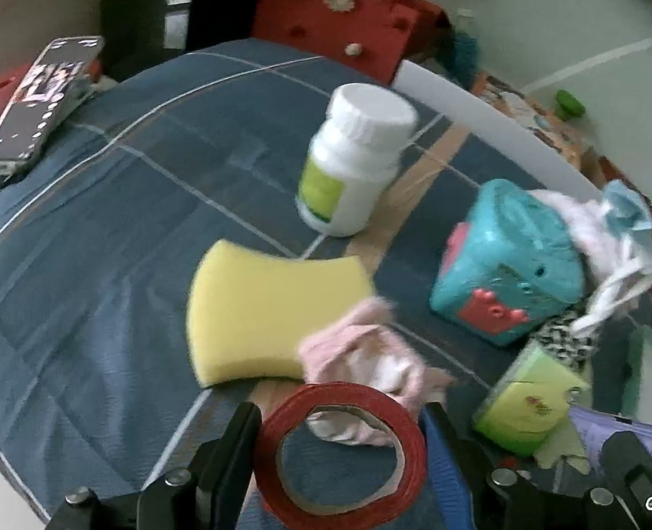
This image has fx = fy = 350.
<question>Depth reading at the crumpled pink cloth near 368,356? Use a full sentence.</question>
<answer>The crumpled pink cloth near 368,356 appears at a camera distance of 13.6 centimeters.</answer>
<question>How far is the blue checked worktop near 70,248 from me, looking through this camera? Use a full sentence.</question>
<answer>From the look of it, the blue checked worktop near 70,248 is 18.9 centimeters from the camera.</answer>
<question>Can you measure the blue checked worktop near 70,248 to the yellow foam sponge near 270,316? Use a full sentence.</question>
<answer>From the blue checked worktop near 70,248 to the yellow foam sponge near 270,316 it is 15.0 centimeters.</answer>
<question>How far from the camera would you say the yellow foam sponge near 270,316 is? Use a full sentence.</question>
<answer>The yellow foam sponge near 270,316 sits 16.7 centimeters from the camera.</answer>
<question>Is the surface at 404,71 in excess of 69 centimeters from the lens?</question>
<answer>No</answer>
